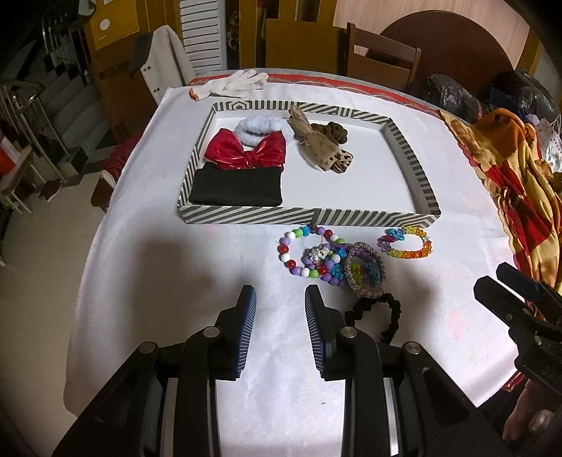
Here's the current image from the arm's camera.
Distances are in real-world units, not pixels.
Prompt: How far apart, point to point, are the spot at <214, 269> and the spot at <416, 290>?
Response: 23.7 cm

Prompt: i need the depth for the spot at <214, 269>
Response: 21.7 cm

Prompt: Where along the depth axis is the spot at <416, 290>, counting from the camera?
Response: 22.1 cm

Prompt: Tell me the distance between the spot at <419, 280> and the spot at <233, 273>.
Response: 22.2 cm

